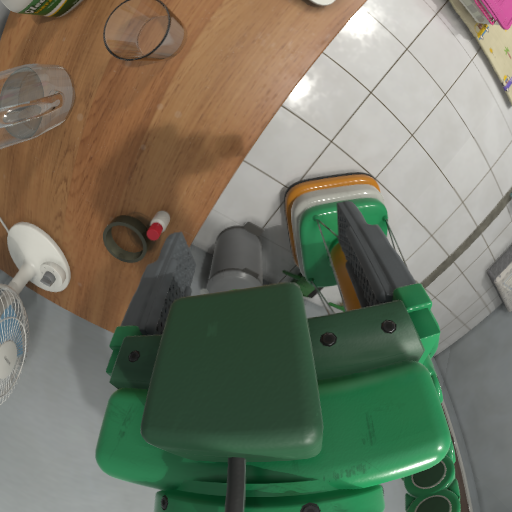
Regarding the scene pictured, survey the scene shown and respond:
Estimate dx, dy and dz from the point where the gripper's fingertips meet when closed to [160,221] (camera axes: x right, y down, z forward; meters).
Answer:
(-0.156, -0.042, 0.232)

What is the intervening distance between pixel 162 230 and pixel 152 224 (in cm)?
2.0

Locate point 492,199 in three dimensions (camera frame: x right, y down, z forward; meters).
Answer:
(1.554, -0.371, 1.154)

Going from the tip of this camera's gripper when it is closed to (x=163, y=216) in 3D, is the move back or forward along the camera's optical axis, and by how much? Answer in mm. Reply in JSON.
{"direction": "forward", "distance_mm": 243}

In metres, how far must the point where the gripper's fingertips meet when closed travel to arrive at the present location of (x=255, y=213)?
1.131

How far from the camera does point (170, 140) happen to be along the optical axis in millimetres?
341

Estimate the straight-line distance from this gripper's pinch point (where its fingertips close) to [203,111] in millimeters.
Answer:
259

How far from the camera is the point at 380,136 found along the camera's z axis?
39.70 inches

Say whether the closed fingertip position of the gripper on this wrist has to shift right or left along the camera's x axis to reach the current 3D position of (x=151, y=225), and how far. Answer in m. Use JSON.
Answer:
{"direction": "left", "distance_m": 0.168}

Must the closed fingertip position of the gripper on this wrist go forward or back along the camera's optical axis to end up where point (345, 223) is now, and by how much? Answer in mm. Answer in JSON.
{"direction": "back", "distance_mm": 26}

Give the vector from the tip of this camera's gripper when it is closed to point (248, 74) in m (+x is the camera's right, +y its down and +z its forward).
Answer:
(-0.013, -0.231, 0.128)

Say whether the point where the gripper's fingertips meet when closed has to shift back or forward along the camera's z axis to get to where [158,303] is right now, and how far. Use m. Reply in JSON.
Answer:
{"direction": "back", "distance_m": 0.049}

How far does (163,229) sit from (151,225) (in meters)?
0.023

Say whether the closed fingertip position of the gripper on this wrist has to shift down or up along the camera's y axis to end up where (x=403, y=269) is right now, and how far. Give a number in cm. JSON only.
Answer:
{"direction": "down", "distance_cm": 1.8}

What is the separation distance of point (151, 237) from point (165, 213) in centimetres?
5.3

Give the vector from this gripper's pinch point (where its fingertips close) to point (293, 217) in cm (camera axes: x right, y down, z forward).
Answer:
(15.1, -14.6, 88.6)

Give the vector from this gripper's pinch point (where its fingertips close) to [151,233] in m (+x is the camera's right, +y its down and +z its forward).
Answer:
(-0.165, -0.022, 0.216)

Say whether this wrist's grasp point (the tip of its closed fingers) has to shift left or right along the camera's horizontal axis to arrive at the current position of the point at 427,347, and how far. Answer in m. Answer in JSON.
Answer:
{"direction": "right", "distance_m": 0.055}

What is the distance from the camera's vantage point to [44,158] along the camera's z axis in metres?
0.334

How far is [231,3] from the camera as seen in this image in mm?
219
